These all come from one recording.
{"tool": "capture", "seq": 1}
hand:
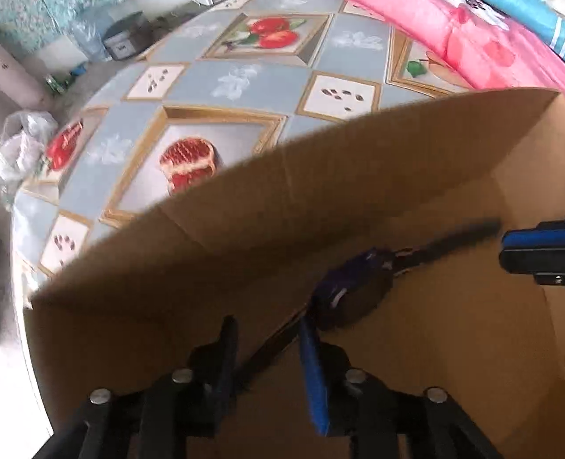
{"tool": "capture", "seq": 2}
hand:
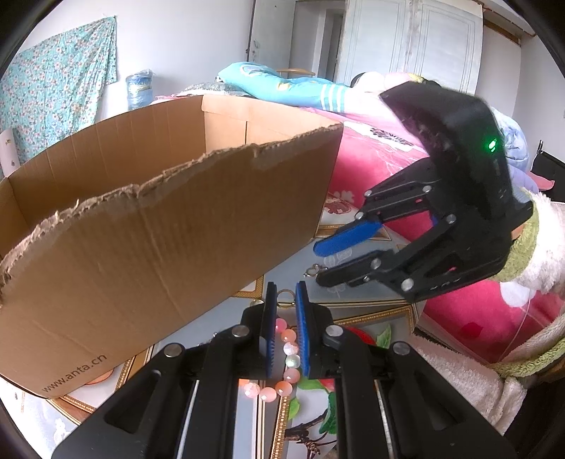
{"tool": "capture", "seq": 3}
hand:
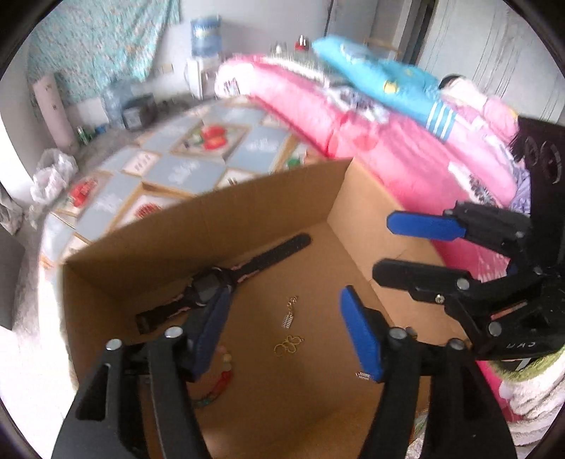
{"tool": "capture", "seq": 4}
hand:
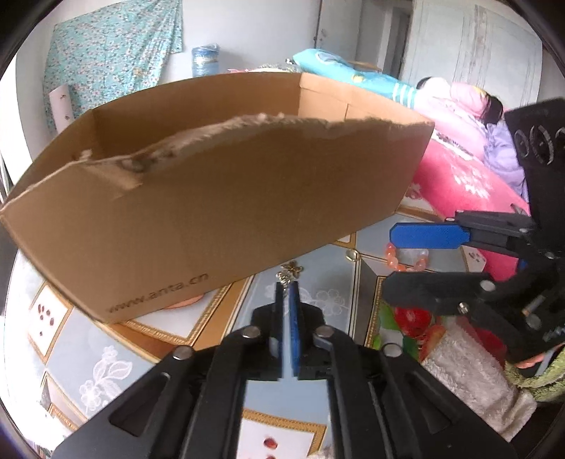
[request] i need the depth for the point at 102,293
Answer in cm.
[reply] Close to 9.0 centimeters.
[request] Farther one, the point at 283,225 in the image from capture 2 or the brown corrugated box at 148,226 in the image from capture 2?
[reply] My answer is the point at 283,225 in the image from capture 2.
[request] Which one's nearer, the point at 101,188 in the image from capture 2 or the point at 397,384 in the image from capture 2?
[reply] The point at 397,384 in the image from capture 2 is closest.
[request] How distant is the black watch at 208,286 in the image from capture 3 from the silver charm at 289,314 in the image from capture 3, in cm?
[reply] Somewhere around 9.4 centimeters.
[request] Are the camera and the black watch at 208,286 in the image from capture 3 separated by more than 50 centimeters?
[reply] No
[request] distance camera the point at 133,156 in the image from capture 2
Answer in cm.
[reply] Estimated at 21.6 centimeters.
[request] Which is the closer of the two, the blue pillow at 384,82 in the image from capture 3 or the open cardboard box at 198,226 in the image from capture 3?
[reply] Should be the open cardboard box.
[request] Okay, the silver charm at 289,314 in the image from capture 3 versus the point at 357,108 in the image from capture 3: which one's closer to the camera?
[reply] It looks like the silver charm at 289,314 in the image from capture 3 is nearer.
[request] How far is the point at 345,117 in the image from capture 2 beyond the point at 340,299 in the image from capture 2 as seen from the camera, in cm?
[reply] 42.9 centimeters, approximately.
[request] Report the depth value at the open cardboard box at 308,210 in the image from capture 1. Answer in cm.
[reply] Roughly 11.7 centimeters.
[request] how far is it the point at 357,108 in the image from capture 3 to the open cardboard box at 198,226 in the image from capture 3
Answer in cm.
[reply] Around 50.6 centimeters.
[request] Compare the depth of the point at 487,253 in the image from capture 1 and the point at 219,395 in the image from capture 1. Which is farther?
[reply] Farther: the point at 487,253 in the image from capture 1
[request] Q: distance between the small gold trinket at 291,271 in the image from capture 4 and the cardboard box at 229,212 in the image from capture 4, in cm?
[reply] I get 7.8 centimeters.
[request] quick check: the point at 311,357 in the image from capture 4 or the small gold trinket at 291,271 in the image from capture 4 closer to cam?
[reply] The point at 311,357 in the image from capture 4 is the nearer one.
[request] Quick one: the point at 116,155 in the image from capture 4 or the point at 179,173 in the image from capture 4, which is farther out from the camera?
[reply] It's the point at 116,155 in the image from capture 4.
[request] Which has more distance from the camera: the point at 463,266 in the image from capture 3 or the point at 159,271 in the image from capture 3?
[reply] The point at 463,266 in the image from capture 3, I'd say.
